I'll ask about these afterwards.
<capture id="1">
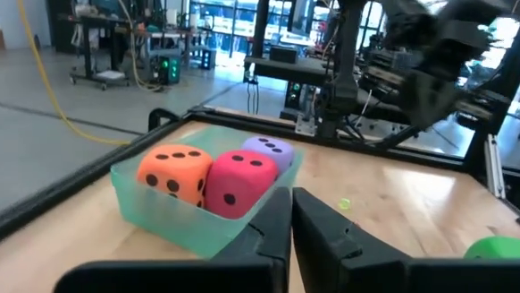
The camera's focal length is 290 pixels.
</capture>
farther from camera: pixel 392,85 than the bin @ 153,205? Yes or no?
Yes.
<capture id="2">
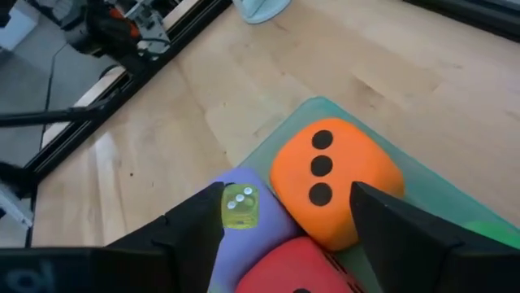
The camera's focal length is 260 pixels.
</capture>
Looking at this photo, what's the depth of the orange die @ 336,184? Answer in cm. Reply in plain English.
Maybe 17.8 cm.
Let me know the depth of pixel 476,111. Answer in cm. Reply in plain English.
About 23.1 cm from the camera.
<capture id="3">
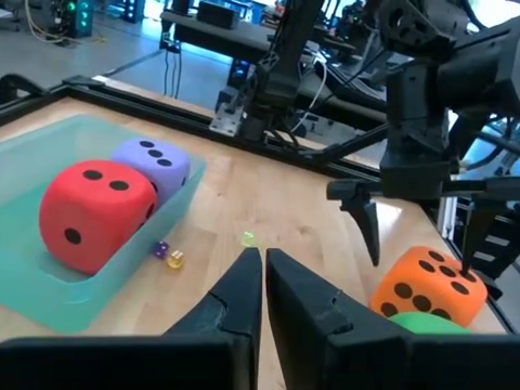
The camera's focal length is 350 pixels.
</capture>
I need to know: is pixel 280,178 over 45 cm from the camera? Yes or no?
Yes.
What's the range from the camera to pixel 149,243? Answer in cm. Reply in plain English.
The camera is 34.7 cm from pixel 149,243.
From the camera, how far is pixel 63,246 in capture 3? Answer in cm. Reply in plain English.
That's 29.5 cm.
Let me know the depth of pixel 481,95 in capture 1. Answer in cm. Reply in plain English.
Looks like 37.2 cm.
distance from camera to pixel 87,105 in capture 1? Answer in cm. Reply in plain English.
The camera is 353.2 cm from pixel 87,105 in capture 1.
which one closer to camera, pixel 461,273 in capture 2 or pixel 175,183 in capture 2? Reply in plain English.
Pixel 461,273 in capture 2 is nearer.
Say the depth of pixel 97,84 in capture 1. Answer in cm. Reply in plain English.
Roughly 443.3 cm.
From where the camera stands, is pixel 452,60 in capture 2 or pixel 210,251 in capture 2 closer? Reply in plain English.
Closer: pixel 210,251 in capture 2
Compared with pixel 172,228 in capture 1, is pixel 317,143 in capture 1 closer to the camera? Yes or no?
No.
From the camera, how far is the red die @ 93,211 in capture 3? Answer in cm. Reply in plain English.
Approximately 27.9 cm.
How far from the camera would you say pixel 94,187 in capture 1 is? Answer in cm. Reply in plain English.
About 43.2 cm from the camera.
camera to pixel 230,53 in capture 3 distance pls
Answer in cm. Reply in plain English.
Maybe 104.0 cm.
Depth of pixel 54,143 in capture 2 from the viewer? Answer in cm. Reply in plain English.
59.8 cm from the camera.
